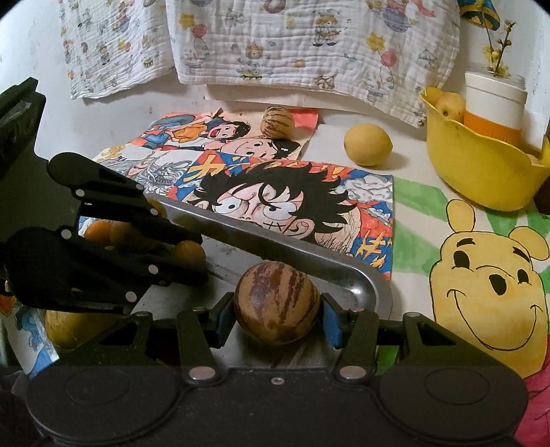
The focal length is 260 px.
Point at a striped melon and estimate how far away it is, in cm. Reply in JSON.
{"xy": [277, 300], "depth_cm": 11.7}
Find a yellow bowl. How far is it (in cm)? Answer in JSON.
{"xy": [490, 171], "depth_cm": 18.9}
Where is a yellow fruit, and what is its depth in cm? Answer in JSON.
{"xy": [367, 145], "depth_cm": 28.3}
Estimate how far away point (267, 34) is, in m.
0.311
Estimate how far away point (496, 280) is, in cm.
17.2
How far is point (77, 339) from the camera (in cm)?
12.8
